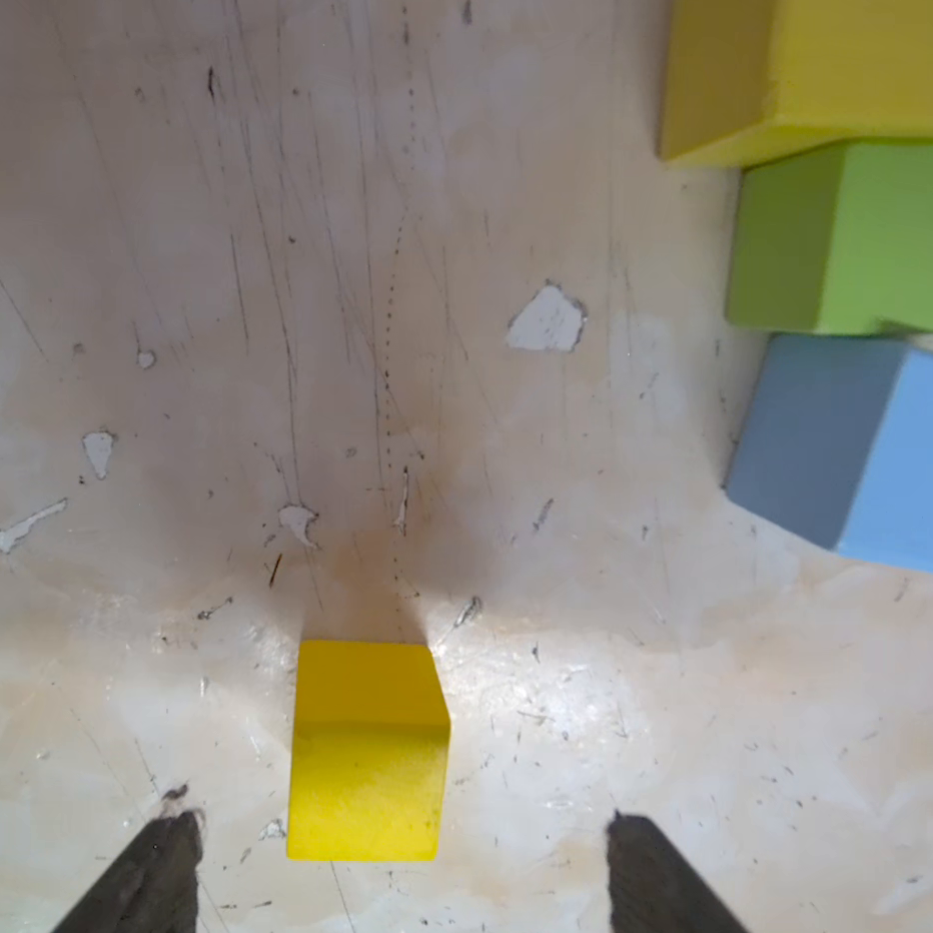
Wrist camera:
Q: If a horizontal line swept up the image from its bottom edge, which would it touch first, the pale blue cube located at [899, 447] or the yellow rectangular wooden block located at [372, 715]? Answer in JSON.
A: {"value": "the yellow rectangular wooden block"}
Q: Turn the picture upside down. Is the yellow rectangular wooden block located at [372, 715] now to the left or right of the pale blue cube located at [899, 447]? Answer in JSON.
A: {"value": "right"}
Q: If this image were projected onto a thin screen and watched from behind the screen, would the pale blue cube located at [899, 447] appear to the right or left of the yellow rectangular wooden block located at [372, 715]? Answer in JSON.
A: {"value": "left"}
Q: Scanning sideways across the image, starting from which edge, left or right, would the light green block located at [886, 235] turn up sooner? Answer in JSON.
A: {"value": "right"}
